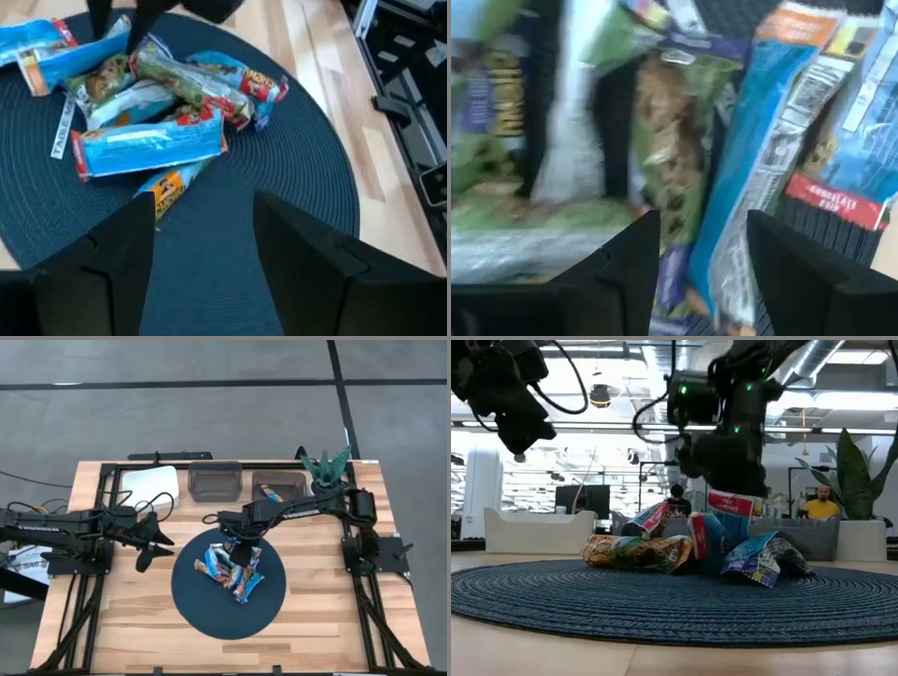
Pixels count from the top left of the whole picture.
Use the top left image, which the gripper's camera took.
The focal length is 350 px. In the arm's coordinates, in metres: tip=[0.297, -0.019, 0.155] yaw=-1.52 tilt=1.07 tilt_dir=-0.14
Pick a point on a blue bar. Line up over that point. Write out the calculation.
Blue bar: pixel (63, 60)
Going straight down, the gripper lands at: (113, 322)
Gap right in the image ~ -0.074 m
Gap up in the image ~ 0.197 m
Image right, in the arm's axes = (cos(yaw), sin(yaw)) = (cos(-1.52), sin(-1.52)) = (0.051, -0.999)
Image up, in the arm's axes = (-sin(yaw), cos(yaw)) = (0.999, 0.051)
Move = gap right * image right + gap up * image up = -0.074 * (0.051, -0.999) + 0.197 * (0.999, 0.051) = (0.193, 0.084) m
Target = tip + move = (0.297, -0.019) + (0.193, 0.084) = (0.490, 0.065) m
Distance to move = sqrt(0.193**2 + 0.084**2) = 0.210 m
Already lined up (within 0.02 m)? 0.210 >= 0.02, so no
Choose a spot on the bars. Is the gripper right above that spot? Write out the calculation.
Bars: pixel (151, 113)
Going straight down, the gripper lands at: (113, 322)
Gap right in the image ~ 0.011 m
Gap up in the image ~ 0.169 m
Image right, in the arm's axes = (cos(yaw), sin(yaw)) = (cos(-1.52), sin(-1.52)) = (0.051, -0.999)
Image up, in the arm's axes = (-sin(yaw), cos(yaw)) = (0.999, 0.051)
Move = gap right * image right + gap up * image up = 0.011 * (0.051, -0.999) + 0.169 * (0.999, 0.051) = (0.169, -0.002) m
Target = tip + move = (0.297, -0.019) + (0.169, -0.002) = (0.466, -0.021) m
Distance to move = sqrt(0.169**2 + (-0.002)**2) = 0.169 m
Lined up (within 0.02 m)? 0.169 >= 0.02, so no
